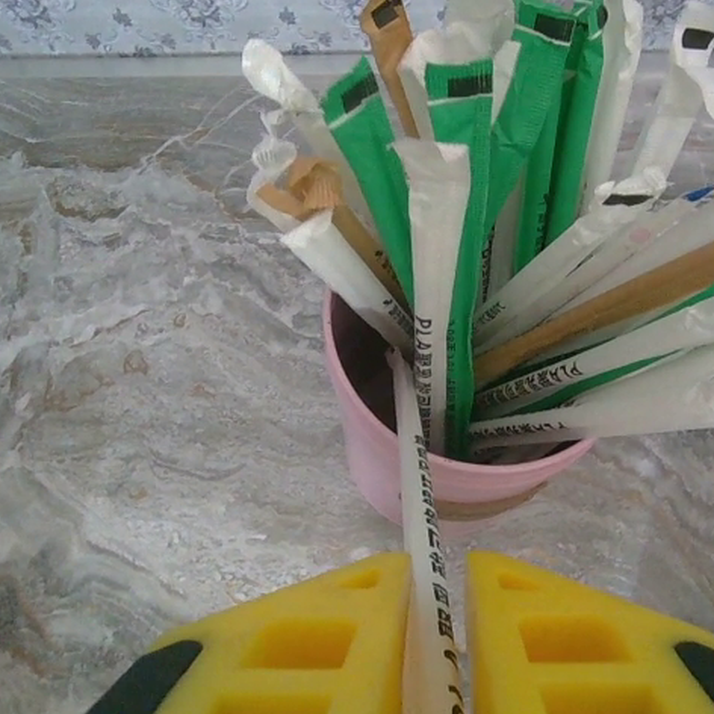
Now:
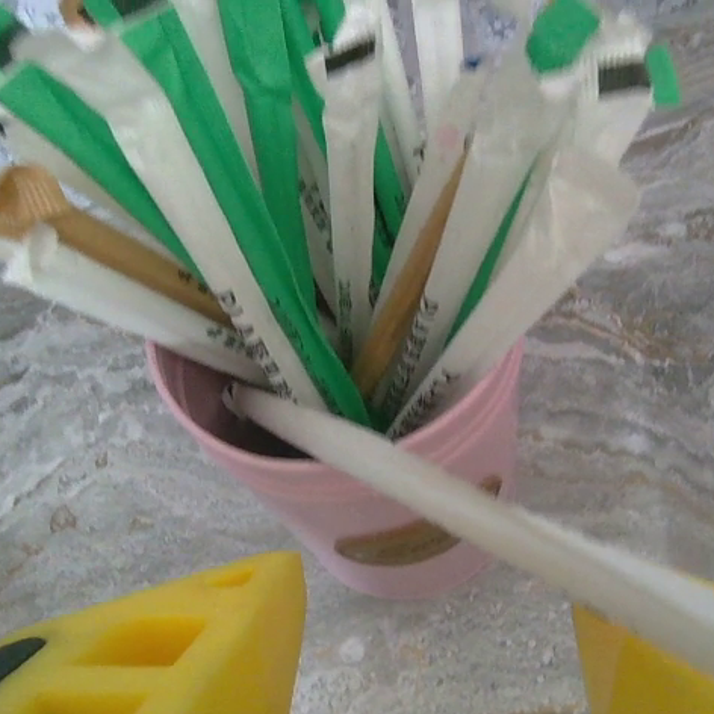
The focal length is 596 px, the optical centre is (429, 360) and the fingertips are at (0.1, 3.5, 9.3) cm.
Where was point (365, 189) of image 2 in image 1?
[568, 267]
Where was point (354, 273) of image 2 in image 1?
[514, 304]
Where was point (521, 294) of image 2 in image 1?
[659, 415]
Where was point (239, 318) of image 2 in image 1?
[426, 335]
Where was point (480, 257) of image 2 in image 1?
[633, 360]
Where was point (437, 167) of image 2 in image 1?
[621, 251]
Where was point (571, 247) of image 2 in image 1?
out of view
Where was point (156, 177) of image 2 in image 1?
[425, 234]
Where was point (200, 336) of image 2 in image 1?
[378, 305]
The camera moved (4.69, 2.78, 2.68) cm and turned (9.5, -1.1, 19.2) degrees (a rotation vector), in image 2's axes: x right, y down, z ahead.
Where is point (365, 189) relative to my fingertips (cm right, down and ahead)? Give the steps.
Match in image 1: (568, 267)
Lens distortion: small
With the camera's turn undone = (568, 267) rotated by (-9.5, 1.1, -19.2) degrees = (556, 323)
Parallax in x = 556 - 365 = 191 px
Pixels from centre = 556 - 429 = 127 px
Depth = (focal length × move right - pixels from centre × move ahead) / parallax = (596 × 4.69 - 127 × 2.68) / 191 = (2795.24 - 340.36) / 191 = 2454.88 / 191 = 12.9 cm
Right of the camera = (x - centre x) × depth / focal length = (365 - 429) × 12.9 / 596 = -1.4 cm
Down from the camera = (y - centre y) × depth / focal length = (189 - 360) × 12.9 / 596 = -3.7 cm
Offset = (right, down, depth) - fingertips = (-1.4, -3.7, 12.9) - (0.1, 3.5, 9.3) = (-1.5, -7.2, 3.6) cm
Between the fingers? no
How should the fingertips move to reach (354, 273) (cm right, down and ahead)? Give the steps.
Match in image 1: (514, 304)
Lens distortion: small
With the camera's turn undone = (514, 304) rotated by (-9.5, 1.1, -19.2) degrees = (518, 375)
Parallax in x = 518 - 354 = 164 px
Pixels from centre = 518 - 429 = 89 px
Depth = (focal length × move right - pixels from centre × move ahead) / parallax = (596 × 4.69 - 89 × 2.68) / 164 = (2795.24 - 238.52) / 164 = 2556.72 / 164 = 15.6 cm
Right of the camera = (x - centre x) × depth / focal length = (354 - 429) × 15.6 / 596 = -2.0 cm
Down from the camera = (y - centre y) × depth / focal length = (273 - 360) × 15.6 / 596 = -2.3 cm
Offset = (right, down, depth) - fingertips = (-2.0, -2.3, 15.6) - (0.1, 3.5, 9.3) = (-2.1, -5.8, 6.3) cm
Between the fingers? no
